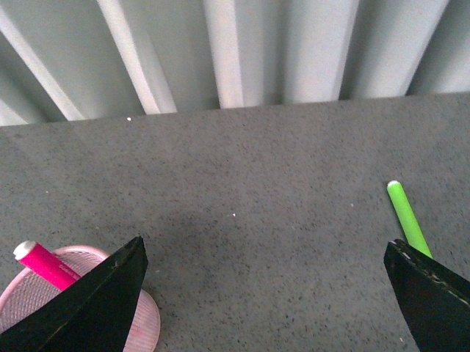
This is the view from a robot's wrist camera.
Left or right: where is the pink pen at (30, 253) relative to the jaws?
left
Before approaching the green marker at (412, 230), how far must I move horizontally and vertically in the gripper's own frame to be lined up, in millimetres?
right: 174 millimetres, then down: 126 millimetres
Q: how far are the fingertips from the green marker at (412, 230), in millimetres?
around 266 millimetres
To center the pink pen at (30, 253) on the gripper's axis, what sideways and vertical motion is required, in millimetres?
left: 143 millimetres, then down: 68 millimetres
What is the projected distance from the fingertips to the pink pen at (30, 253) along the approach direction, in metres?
around 0.065 metres
